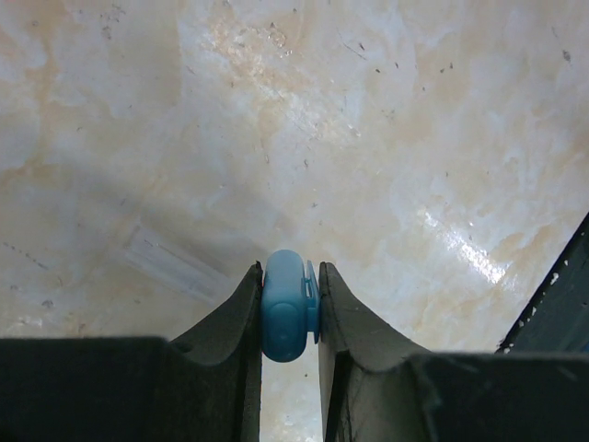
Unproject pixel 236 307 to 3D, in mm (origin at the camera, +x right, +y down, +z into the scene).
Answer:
(-15, 22, 101)

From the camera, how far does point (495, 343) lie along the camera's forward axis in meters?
0.237

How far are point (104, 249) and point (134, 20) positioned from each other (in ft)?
0.265

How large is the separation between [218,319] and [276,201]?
0.267 feet

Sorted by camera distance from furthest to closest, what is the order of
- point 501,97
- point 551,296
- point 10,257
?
point 551,296, point 501,97, point 10,257

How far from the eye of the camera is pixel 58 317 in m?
0.145

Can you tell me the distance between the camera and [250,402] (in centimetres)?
9.7

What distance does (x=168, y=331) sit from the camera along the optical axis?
0.162m

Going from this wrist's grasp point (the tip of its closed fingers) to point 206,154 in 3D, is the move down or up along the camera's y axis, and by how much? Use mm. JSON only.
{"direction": "up", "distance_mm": 45}

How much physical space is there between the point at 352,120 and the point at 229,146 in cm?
5.5

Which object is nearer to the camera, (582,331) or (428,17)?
(428,17)

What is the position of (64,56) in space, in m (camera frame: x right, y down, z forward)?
(-0.075, -0.054, 0.128)

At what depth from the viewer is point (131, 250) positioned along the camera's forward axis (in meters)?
0.149

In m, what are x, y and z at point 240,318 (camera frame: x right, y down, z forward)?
(-0.013, 0.023, 0.094)

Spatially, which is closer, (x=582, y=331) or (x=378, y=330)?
(x=378, y=330)

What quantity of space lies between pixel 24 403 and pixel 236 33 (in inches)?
5.59

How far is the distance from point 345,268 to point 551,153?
0.137 metres

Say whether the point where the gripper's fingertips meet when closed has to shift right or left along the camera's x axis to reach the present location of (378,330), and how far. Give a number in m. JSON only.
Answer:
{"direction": "right", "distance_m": 0.018}

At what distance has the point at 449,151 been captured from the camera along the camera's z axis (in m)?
0.193

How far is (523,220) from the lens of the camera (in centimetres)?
22.2

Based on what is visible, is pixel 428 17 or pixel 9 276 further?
pixel 428 17

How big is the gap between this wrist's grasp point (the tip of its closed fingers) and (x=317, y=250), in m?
0.032

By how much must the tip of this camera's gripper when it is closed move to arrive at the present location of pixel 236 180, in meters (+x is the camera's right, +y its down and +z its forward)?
(-0.023, -0.036, 0.009)

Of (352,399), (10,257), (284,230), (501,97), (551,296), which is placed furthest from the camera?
(551,296)

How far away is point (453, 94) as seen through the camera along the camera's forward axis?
0.187 m

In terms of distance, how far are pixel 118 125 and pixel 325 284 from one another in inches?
3.56

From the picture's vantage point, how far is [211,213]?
0.158m
